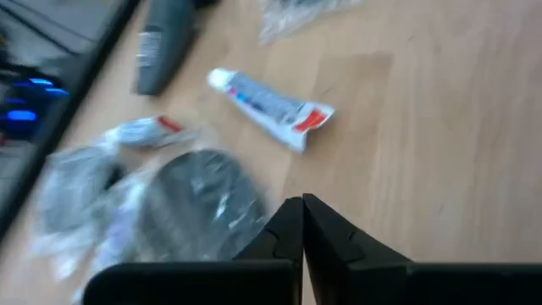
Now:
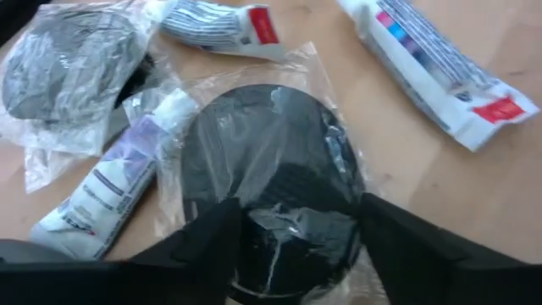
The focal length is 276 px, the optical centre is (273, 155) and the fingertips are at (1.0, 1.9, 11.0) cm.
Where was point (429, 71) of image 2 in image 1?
[266, 113]
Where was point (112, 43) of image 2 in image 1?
[90, 167]
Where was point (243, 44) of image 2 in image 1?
[164, 138]
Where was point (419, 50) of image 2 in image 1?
[255, 103]
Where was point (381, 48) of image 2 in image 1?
[241, 108]
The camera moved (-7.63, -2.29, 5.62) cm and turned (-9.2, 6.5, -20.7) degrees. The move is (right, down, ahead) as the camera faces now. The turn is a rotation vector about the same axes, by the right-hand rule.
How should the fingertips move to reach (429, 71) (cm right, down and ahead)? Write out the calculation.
In image 1: (266, 113)
Lens distortion: small
Without the rotation = (266, 113) rotated by (9.2, -6.5, 20.7) degrees = (258, 61)
Shift in x = 258 − 429 = -171 px
Pixels from centre = 258 − 273 = -15 px
Depth = (focal length × move right − pixels from centre × move ahead) ÷ shift = (276 × (-7.63) − (-15) × 5.62) ÷ (-171) = (-2105.88 − (-84.3)) ÷ (-171) = -2021.58 ÷ (-171) = 11.8 cm
Right of the camera = (x − centre x) × depth ÷ focal length = (429 − 273) × 11.8 ÷ 276 = 6.7 cm
Down from the camera = (y − centre y) × depth ÷ focal length = (71 − 155) × 11.8 ÷ 276 = -3.6 cm
From the fingertips = (right, down, depth) − fingertips = (6.7, -3.6, 11.8) − (1.0, 1.9, 11.0) = (5.7, -5.5, 0.8) cm
Is that point where the fingertips would close? no
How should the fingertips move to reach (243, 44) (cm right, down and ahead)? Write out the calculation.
In image 1: (164, 138)
Lens distortion: small
Without the rotation = (164, 138) rotated by (9.2, -6.5, 20.7) degrees = (145, 44)
Shift in x = 145 − 243 = -98 px
Pixels from centre = 145 − 273 = -128 px
Depth = (focal length × move right − pixels from centre × move ahead) ÷ shift = (276 × (-7.63) − (-128) × 5.62) ÷ (-98) = (-2105.88 − (-719.36)) ÷ (-98) = -1386.52 ÷ (-98) = 14.1 cm
Right of the camera = (x − centre x) × depth ÷ focal length = (243 − 273) × 14.1 ÷ 276 = -1.5 cm
Down from the camera = (y − centre y) × depth ÷ focal length = (44 − 155) × 14.1 ÷ 276 = -5.7 cm
From the fingertips = (right, down, depth) − fingertips = (-1.5, -5.7, 14.1) − (1.0, 1.9, 11.0) = (-2.5, -7.6, 3.1) cm
Is that point where the fingertips would close? no
